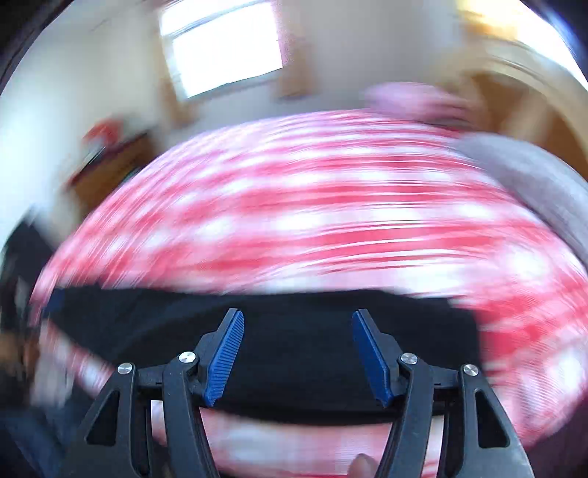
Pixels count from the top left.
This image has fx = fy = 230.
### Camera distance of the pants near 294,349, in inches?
8.0 inches.

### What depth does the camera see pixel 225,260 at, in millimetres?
340 millimetres.

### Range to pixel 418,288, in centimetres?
21.7 centimetres.

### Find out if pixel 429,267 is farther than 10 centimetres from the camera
Yes.

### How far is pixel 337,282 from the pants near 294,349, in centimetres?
9.1 centimetres.

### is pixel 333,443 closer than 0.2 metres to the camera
Yes.

